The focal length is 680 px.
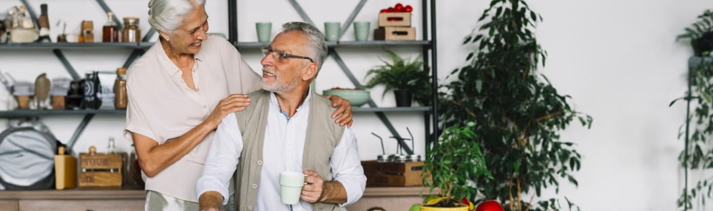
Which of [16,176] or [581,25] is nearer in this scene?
[16,176]

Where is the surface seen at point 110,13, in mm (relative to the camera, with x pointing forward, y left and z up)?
(3565, 1291, 485)

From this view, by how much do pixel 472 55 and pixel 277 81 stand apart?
1.81 m

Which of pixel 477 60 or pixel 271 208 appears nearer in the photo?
pixel 271 208

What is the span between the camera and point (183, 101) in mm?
2263

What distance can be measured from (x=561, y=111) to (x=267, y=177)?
80.7 inches

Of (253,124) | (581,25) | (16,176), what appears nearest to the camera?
(253,124)

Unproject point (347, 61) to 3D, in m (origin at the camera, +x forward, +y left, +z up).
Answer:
(3.88, 0.05, 0.25)

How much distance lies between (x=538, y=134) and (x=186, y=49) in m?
2.32

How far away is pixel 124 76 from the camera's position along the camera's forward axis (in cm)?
357

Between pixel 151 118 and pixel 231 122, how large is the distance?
0.31 m

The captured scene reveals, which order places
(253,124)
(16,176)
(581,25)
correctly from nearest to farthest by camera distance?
(253,124)
(16,176)
(581,25)

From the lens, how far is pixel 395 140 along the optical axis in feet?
12.9

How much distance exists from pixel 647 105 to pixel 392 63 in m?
1.55

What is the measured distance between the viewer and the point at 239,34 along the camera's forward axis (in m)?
3.84

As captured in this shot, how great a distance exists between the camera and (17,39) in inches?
139

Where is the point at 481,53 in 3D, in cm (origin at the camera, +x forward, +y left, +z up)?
(362, -67, 28)

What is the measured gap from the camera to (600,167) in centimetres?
404

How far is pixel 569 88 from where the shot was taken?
4.00 metres

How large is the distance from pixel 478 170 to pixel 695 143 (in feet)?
9.93

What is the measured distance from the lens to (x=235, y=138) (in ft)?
6.86

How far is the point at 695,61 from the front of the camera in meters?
3.99

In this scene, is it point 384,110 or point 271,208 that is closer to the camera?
point 271,208
